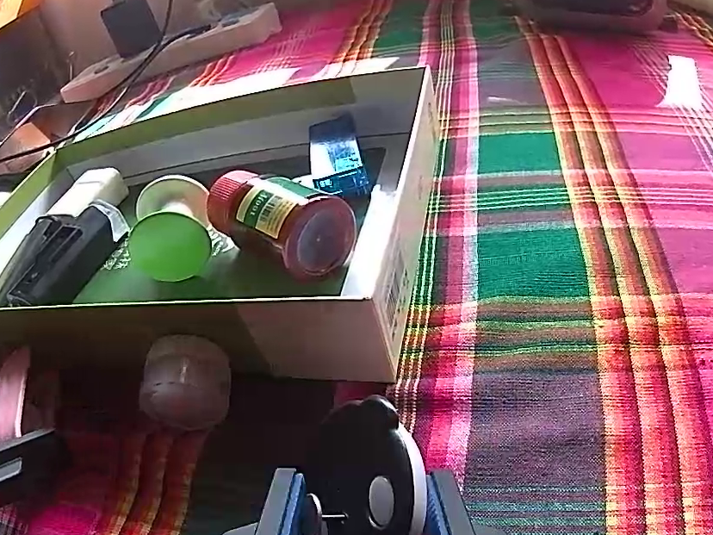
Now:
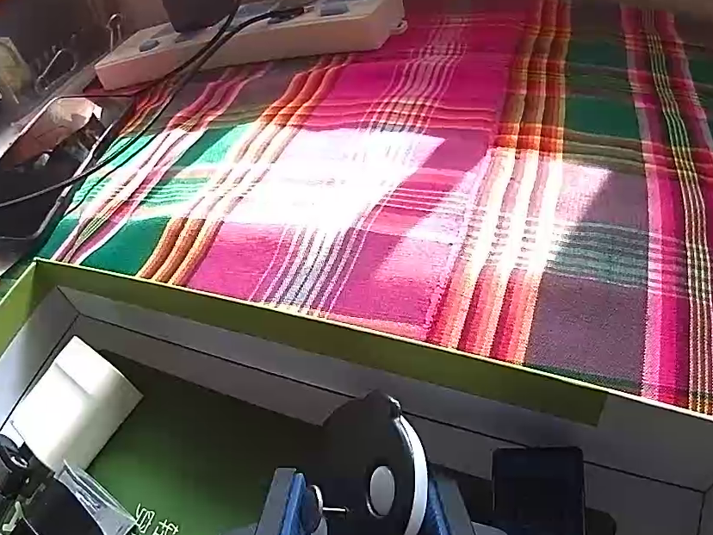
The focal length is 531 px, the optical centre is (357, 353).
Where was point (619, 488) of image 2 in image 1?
[388, 142]
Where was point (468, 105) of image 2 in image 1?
[315, 53]
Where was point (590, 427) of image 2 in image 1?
[356, 107]
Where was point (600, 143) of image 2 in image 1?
[394, 49]
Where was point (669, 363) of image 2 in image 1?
hidden
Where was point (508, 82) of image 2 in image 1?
[343, 38]
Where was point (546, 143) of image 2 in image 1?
[360, 56]
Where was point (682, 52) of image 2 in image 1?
[467, 0]
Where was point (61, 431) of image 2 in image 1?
[85, 199]
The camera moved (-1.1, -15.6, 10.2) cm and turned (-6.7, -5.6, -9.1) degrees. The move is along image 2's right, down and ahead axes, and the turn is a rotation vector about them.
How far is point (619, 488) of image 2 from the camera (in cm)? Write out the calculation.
In image 1: (388, 142)
Lens distortion: too large to triangulate
Estimated depth ~ 11.9 cm
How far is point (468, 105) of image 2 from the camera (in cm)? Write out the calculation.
In image 1: (315, 53)
Lens distortion: too large to triangulate
Estimated depth ~ 23.7 cm
